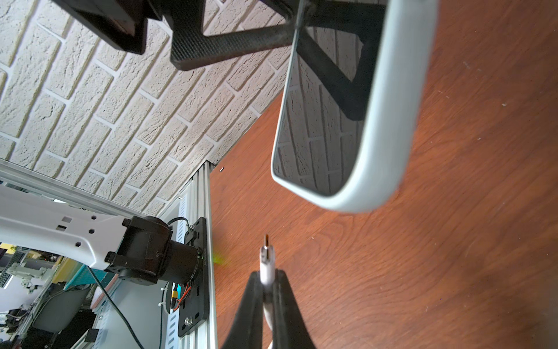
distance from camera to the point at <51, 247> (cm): 24.2
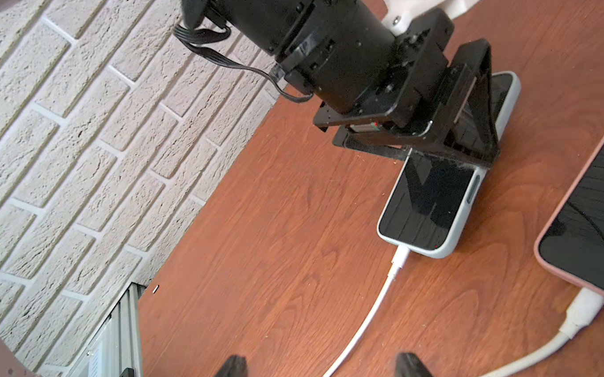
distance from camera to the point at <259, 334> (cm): 32.3
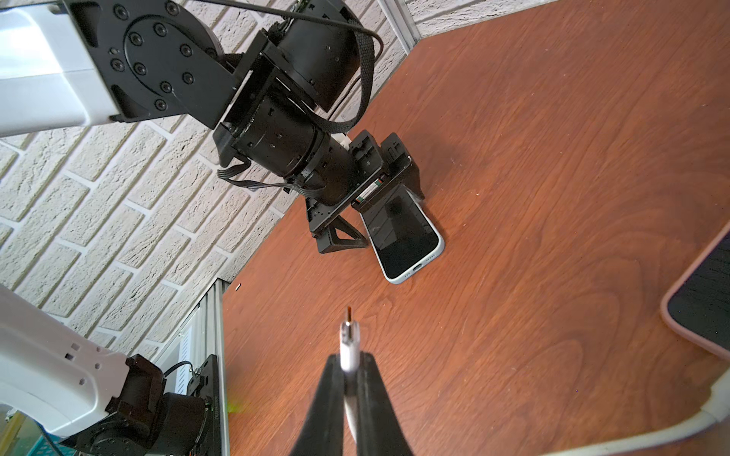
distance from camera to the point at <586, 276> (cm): 18.1
